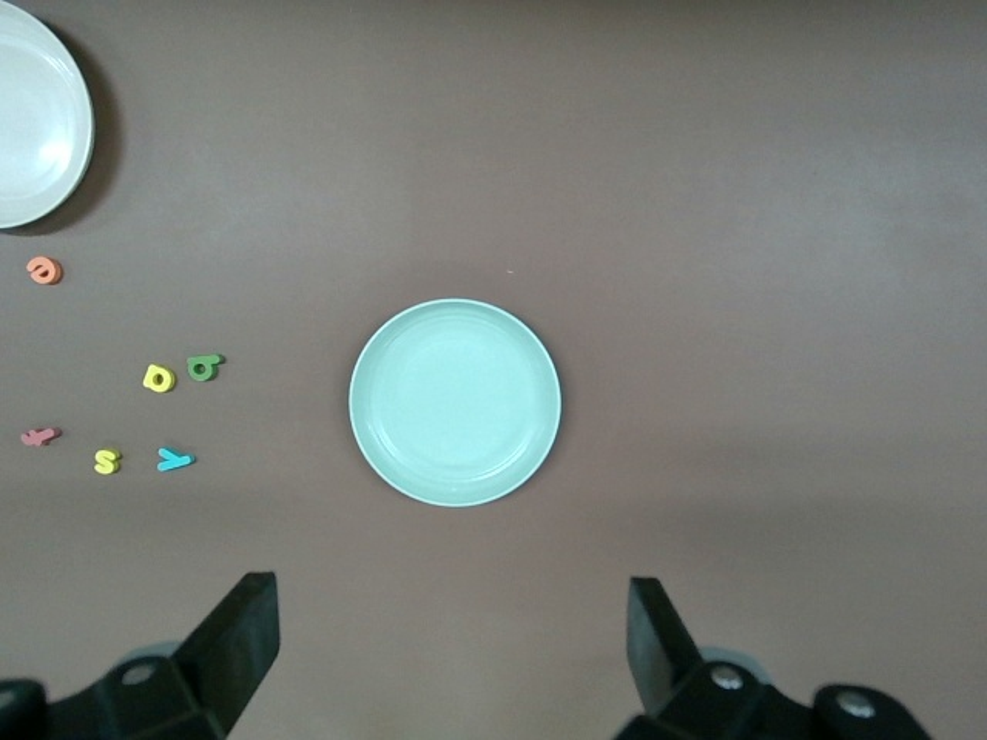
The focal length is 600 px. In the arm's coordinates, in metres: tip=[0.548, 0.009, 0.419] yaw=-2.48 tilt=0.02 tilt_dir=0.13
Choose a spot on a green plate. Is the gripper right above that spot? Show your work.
Green plate: at (454, 401)
Going straight down, the gripper lands at: (491, 389)
Gap right in the picture ≈ -0.036 m
Gap up in the picture ≈ -0.012 m
Picture right, in the arm's axes = (cos(yaw), sin(yaw)) = (cos(-2.48), sin(-2.48)) = (-0.789, -0.614)
Picture up, in the arm's axes = (-sin(yaw), cos(yaw)) = (0.614, -0.789)
Move = gap right × picture right + gap up × picture up = -0.036 × (-0.789, -0.614) + (-0.012) × (0.614, -0.789) = (0.021, 0.032) m
New position = tip + move = (0.548, 0.009) + (0.021, 0.032) = (0.569, 0.041) m
Length of the move = √(0.021² + 0.032²) = 0.038 m
Lined up (within 0.02 m)? 0.038 ≥ 0.02, so no
